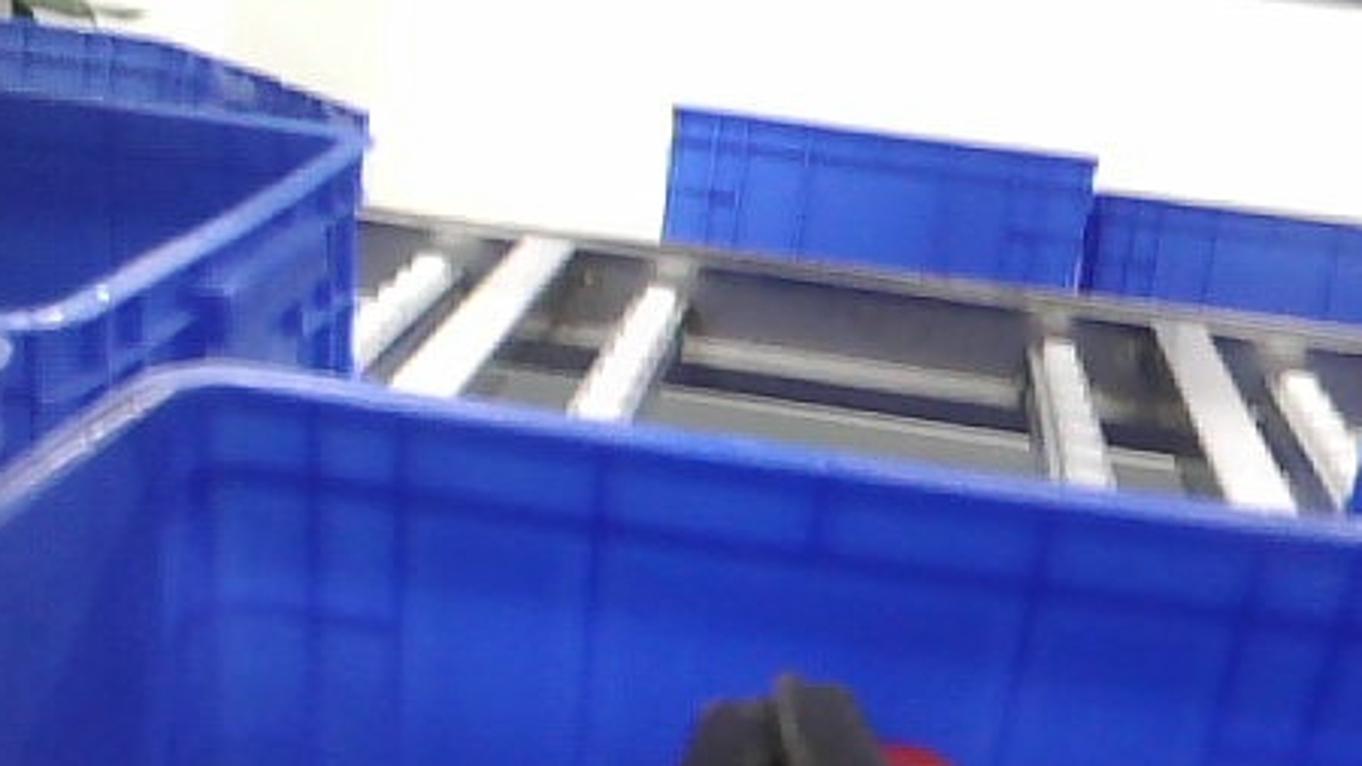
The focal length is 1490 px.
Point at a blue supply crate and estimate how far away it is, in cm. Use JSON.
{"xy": [812, 192], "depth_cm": 154.8}
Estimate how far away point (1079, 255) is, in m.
1.57
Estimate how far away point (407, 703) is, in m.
0.51
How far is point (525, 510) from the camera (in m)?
0.47
